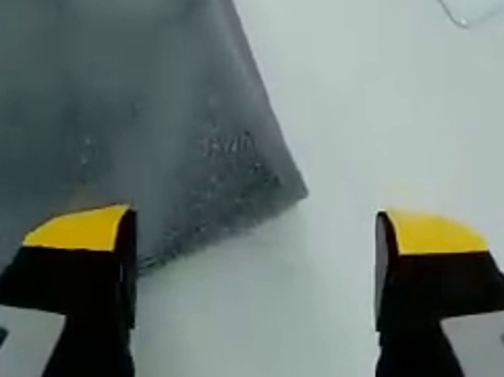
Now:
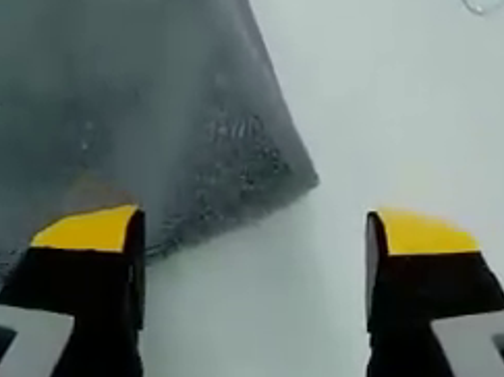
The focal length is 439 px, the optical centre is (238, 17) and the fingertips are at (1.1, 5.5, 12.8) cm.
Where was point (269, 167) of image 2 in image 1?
[260, 181]
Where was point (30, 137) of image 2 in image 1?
[28, 152]
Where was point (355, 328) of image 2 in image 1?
[360, 328]
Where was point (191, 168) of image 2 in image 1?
[187, 183]
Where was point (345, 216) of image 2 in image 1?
[339, 224]
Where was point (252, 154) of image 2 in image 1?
[244, 168]
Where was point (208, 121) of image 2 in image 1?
[202, 137]
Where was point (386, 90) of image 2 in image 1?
[374, 103]
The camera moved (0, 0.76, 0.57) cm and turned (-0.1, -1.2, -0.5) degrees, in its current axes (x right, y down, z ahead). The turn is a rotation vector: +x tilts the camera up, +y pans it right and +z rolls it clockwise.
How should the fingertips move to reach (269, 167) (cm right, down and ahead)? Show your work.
In image 1: (260, 181)
Lens distortion: small
With the camera's turn undone = (260, 181) rotated by (0.1, 1.2, 0.5) degrees = (268, 181)
Disparity in y = 181 - 167 = 14 px
Pixels from centre = 181 - 17 = 164 px
Depth = (focal length × move down - pixels from centre × move ahead) / disparity = (439 × 0.76 - 164 × 0.57) / 14 = (333.64 - 93.48) / 14 = 240.16 / 14 = 17.2 cm
Right of the camera ≈ 1.3 cm
Down from the camera ≈ 6.1 cm
Offset = (right, down, depth) - fingertips = (1.3, 6.1, 17.2) - (1.1, 5.5, 12.8) = (0.2, 0.6, 4.4) cm
Is that point where the fingertips would close? no
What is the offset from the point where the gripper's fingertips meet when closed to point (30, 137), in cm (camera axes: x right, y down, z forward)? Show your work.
In image 1: (28, 152)
Lens distortion: too large to triangulate
Estimated depth ≈ 17.6 cm
Right of the camera ≈ -9.4 cm
Down from the camera ≈ 5.4 cm
Offset = (right, down, depth) - fingertips = (-9.4, 5.4, 17.6) - (1.1, 5.5, 12.8) = (-10.5, -0.1, 4.8) cm
Is that point where the fingertips would close? no
